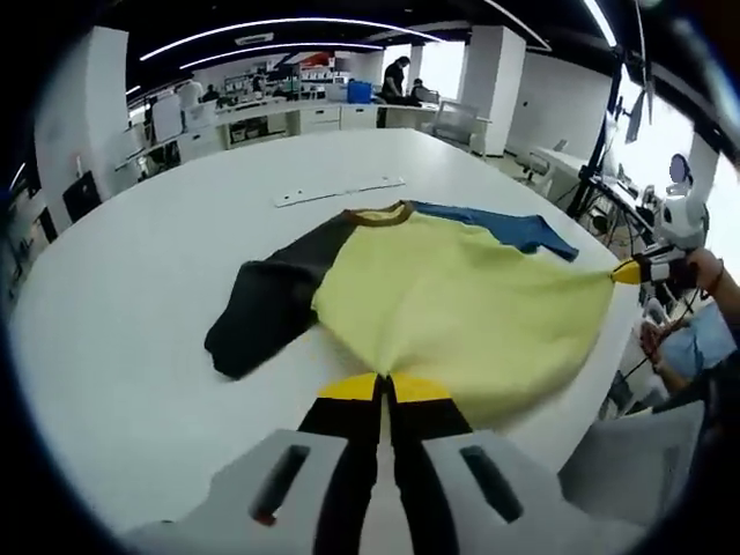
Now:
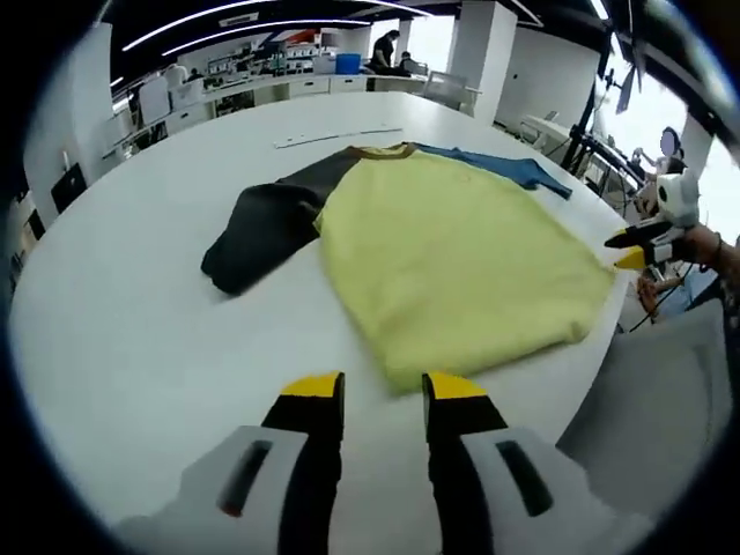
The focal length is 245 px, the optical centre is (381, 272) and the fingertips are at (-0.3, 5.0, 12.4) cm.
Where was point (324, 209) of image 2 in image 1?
[320, 288]
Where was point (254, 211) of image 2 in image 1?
[253, 290]
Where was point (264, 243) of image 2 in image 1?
[263, 326]
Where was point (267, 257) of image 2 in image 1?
[266, 342]
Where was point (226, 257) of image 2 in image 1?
[227, 338]
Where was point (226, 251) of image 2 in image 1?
[227, 332]
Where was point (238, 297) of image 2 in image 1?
[240, 380]
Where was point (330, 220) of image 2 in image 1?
[326, 299]
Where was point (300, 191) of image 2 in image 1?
[295, 270]
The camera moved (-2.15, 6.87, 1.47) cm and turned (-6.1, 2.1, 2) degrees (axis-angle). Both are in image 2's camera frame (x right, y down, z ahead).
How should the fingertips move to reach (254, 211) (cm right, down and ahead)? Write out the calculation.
In image 1: (253, 290)
Lens distortion: too large to triangulate
Depth by eye ≈ 23.2 cm
Right of the camera ≈ -13.6 cm
Down from the camera ≈ -6.6 cm
From the fingertips = (right, down, depth) − fingertips = (-13.6, -6.6, 23.2) − (-0.3, 5.0, 12.4) = (-13.3, -11.6, 10.8) cm
Between the fingers? no
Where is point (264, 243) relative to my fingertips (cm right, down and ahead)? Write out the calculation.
In image 1: (263, 326)
Lens distortion: too large to triangulate
Depth by eye ≈ 21.3 cm
Right of the camera ≈ -11.1 cm
Down from the camera ≈ -2.7 cm
From the fingertips = (right, down, depth) − fingertips = (-11.1, -2.7, 21.3) − (-0.3, 5.0, 12.4) = (-10.8, -7.7, 8.9) cm
Between the fingers? no
